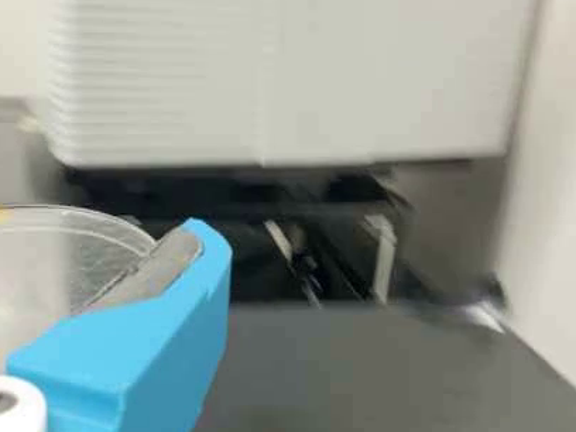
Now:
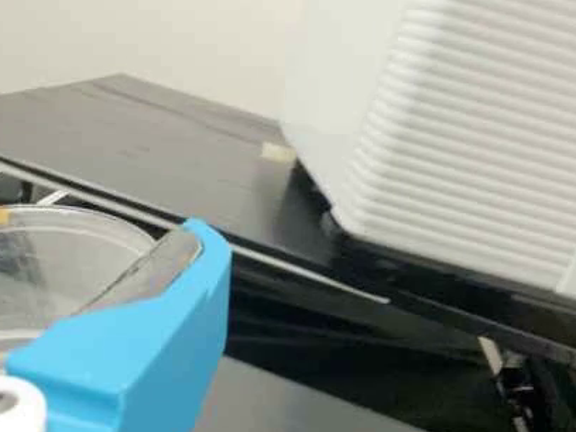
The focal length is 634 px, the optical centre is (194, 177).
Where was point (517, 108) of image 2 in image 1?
[168, 12]
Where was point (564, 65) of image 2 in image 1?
out of view
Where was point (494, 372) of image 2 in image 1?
[288, 259]
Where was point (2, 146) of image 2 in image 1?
out of view
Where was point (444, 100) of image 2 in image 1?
[103, 21]
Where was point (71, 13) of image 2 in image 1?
out of view
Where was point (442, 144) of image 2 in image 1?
[117, 62]
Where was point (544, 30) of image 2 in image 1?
out of view
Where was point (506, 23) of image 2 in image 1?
out of view
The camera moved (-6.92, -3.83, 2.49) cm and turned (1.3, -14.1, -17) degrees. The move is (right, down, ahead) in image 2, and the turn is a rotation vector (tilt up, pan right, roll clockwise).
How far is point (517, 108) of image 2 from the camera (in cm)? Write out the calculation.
Same point in image 1: (168, 12)
Lens distortion: small
With the camera's turn undone = (168, 12) rotated by (-1.3, 14.1, 17) degrees = (372, 46)
Parallax in x = 372 - 517 = -145 px
Pixels from centre = 372 - 194 = 178 px
Depth = (focal length × move right - pixels from centre × move ahead) / parallax = (634 × (-6.92) - 178 × 2.49) / (-145) = (-4387.28 - 443.22) / (-145) = -4830.5 / (-145) = 33.3 cm
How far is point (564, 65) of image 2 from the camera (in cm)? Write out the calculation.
Same point in image 1: out of view, so can't triangulate
Depth ≈ 33.2 cm
